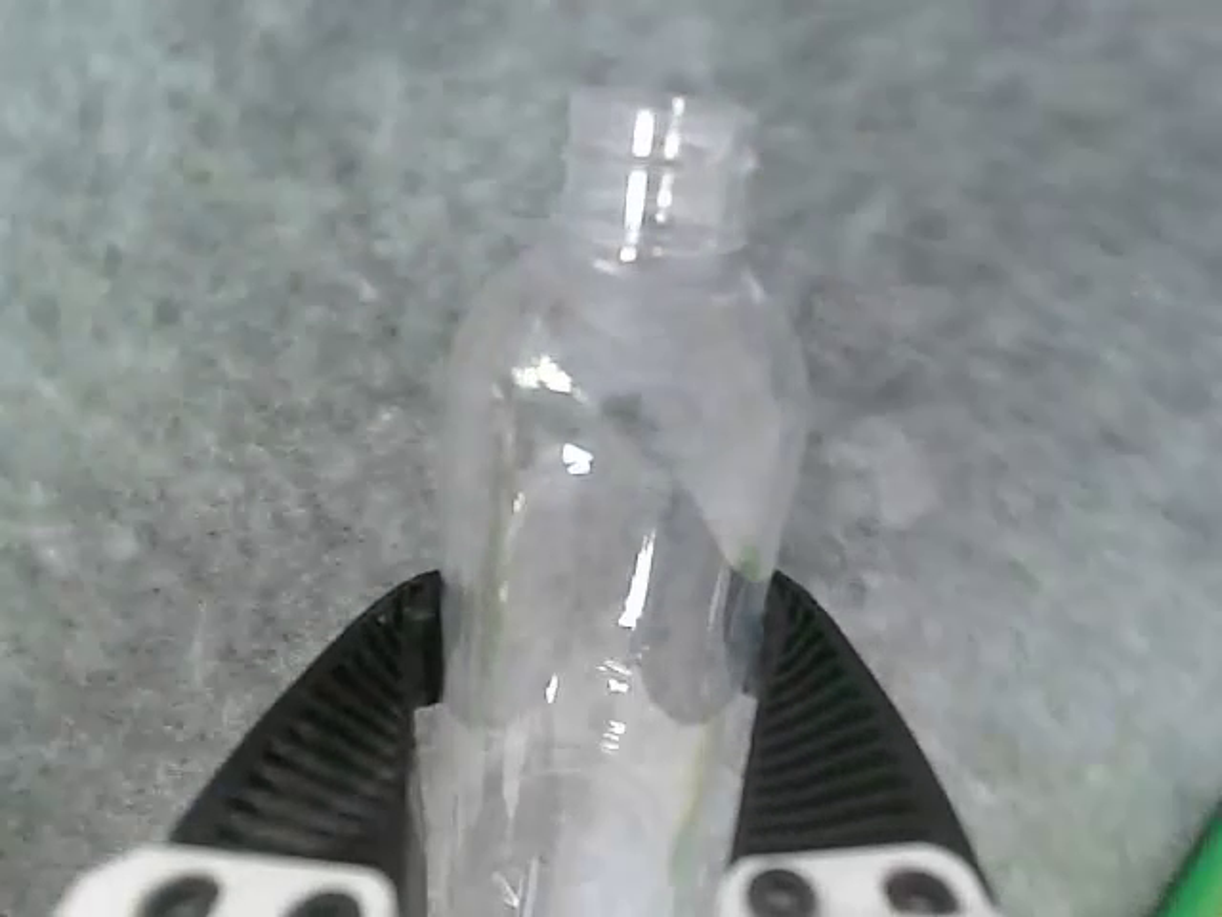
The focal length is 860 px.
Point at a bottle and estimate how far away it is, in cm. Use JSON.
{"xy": [625, 425], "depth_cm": 13.9}
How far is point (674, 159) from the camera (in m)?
0.136
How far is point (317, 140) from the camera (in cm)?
13.9
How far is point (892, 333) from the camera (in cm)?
15.6
